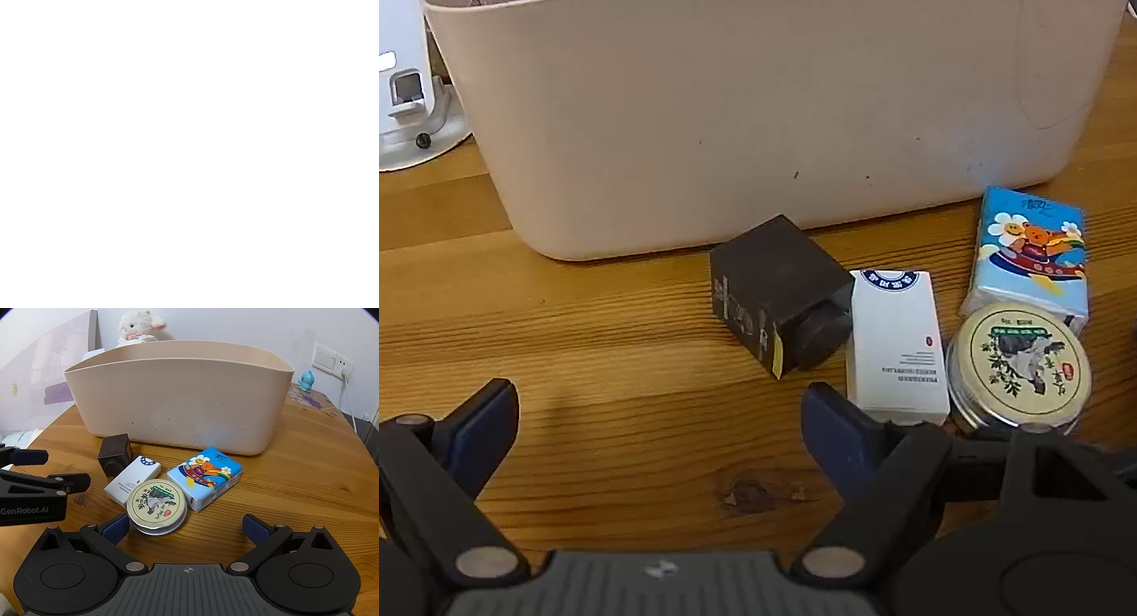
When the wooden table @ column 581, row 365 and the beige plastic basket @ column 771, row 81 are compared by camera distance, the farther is the wooden table.
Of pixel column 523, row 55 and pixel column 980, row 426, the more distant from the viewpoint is pixel column 980, row 426.
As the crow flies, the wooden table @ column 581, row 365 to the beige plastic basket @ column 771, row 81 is 4.7 inches.
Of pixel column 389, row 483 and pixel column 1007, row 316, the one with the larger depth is pixel column 1007, row 316.
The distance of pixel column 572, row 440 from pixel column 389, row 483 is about 4.5 inches.
